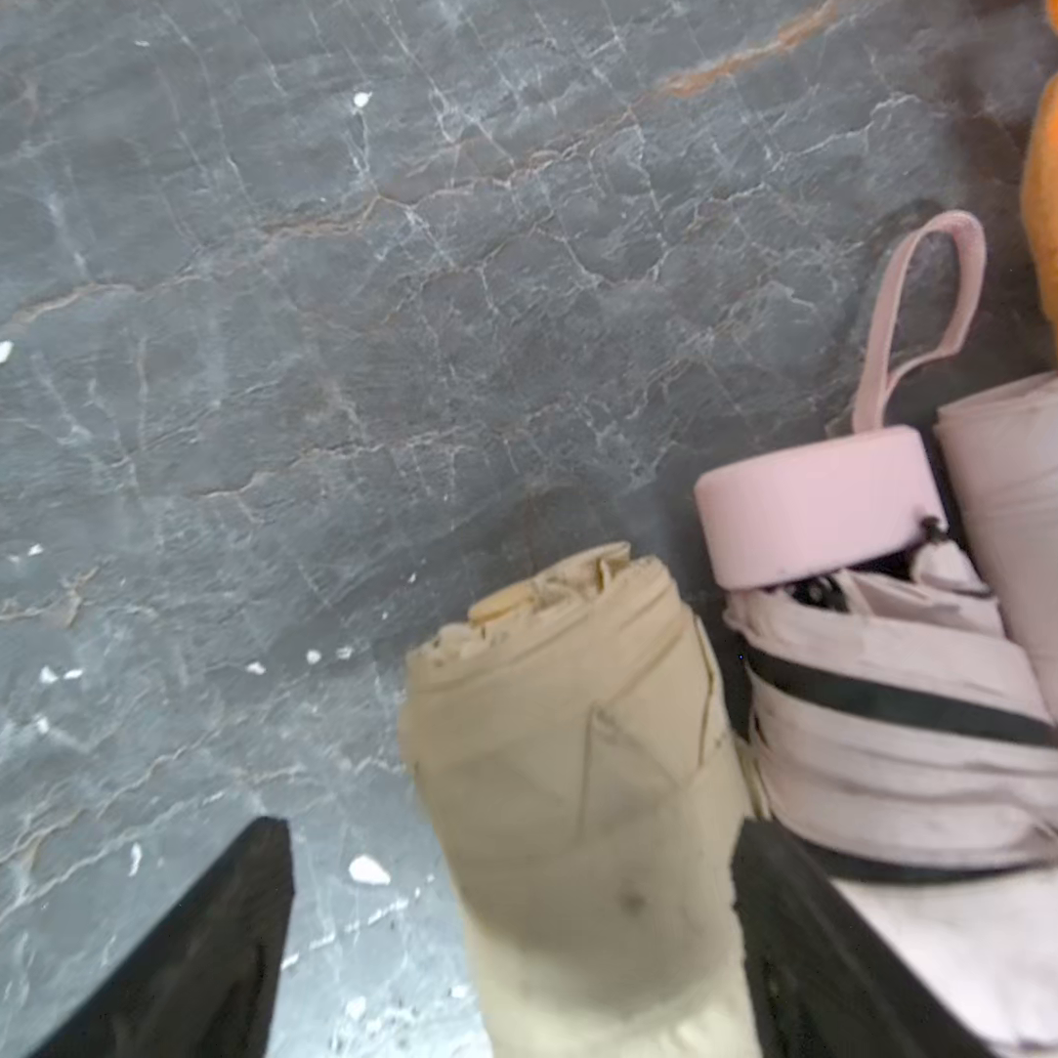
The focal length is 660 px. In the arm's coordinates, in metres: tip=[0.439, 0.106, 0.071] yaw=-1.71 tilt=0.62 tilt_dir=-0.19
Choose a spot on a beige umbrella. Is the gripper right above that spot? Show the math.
Beige umbrella: pixel (582, 800)
Where the gripper would land: (552, 827)
Offset right in the image ≈ 0.005 m
Offset up in the image ≈ 0.004 m
Image right, in the arm's axes = (cos(yaw), sin(yaw)) = (cos(-1.71), sin(-1.71)) = (-0.139, -0.990)
Image up, in the arm's axes = (-sin(yaw), cos(yaw)) = (0.990, -0.139)
Move = offset right × image right + offset up × image up = 0.005 × (-0.139, -0.990) + 0.004 × (0.990, -0.139) = (0.003, -0.006) m
New position = tip + move = (0.439, 0.106) + (0.003, -0.006) = (0.442, 0.100) m
Length of the move = √(0.003² + (-0.006)²) = 0.007 m
Lined up (within 0.02 m)? 0.007 < 0.02, so yes
